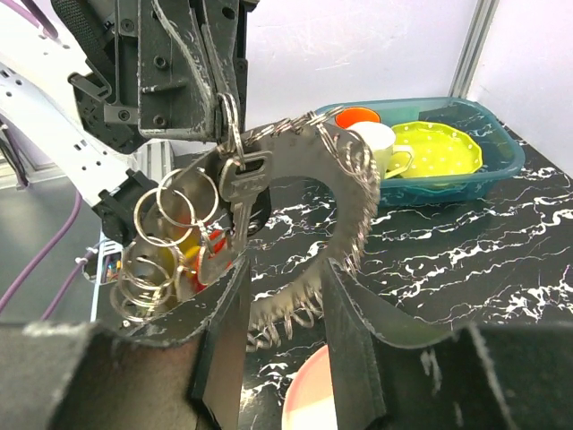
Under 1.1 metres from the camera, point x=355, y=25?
yep
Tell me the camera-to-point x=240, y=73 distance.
0.211 metres
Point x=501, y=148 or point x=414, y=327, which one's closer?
point x=414, y=327
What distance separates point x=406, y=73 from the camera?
0.818 metres
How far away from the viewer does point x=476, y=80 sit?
0.841 metres
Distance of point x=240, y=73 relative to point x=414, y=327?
0.184 metres
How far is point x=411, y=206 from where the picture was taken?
0.630 metres
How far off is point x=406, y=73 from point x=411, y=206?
0.376 metres
